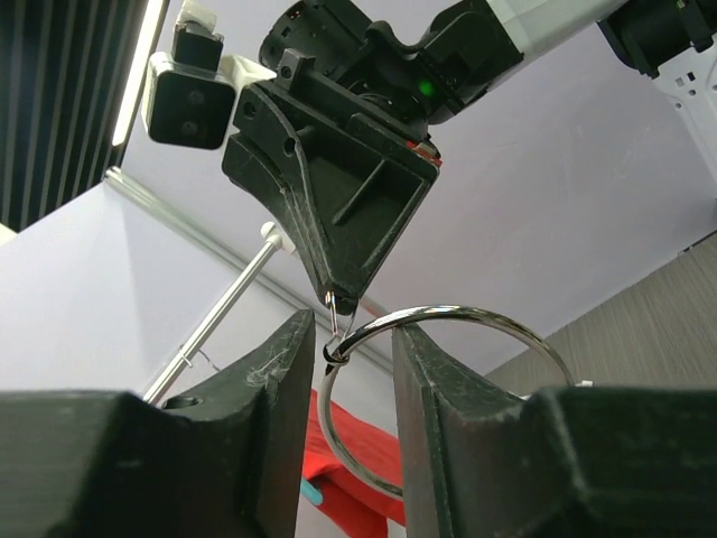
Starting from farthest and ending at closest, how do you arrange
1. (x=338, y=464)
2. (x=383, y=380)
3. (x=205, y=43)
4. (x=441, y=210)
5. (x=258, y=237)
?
(x=383, y=380) → (x=258, y=237) → (x=441, y=210) → (x=338, y=464) → (x=205, y=43)

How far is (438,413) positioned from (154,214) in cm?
103.8

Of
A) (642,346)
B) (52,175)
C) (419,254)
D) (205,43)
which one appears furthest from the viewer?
(52,175)

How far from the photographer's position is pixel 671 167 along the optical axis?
2.246 ft

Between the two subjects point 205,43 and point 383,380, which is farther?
point 383,380

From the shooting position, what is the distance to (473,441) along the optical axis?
5.0 centimetres

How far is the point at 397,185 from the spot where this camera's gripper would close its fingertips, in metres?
0.081

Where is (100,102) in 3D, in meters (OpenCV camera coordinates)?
(-1.295, -0.842, 2.173)

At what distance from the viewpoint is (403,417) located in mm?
113

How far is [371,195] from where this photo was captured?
0.651 feet

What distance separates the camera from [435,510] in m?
0.073

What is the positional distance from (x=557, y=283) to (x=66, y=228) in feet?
3.181

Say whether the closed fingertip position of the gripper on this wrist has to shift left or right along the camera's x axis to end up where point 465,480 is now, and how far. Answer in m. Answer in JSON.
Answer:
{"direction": "right", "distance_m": 0.016}

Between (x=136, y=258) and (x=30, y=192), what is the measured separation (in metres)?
2.320

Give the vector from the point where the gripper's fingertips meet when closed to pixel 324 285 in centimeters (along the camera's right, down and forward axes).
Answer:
(-1.0, -1.2, 0.8)

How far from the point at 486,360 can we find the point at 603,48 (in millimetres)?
666

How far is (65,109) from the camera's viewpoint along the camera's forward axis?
2.195m

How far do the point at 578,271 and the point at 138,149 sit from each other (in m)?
0.939

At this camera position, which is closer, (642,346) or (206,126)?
(206,126)

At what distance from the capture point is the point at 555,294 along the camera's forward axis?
87.3 cm

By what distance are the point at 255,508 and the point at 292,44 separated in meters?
0.270

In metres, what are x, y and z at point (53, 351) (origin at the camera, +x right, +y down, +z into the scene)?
(-0.507, 0.133, 0.719)

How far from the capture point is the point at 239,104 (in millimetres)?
207

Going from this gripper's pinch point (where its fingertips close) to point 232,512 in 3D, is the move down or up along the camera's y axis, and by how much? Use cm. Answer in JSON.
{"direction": "down", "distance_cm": 1.8}

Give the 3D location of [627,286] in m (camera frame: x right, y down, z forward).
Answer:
(0.467, 0.027, 0.756)

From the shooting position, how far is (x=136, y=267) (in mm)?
889

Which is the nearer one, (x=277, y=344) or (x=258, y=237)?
(x=277, y=344)
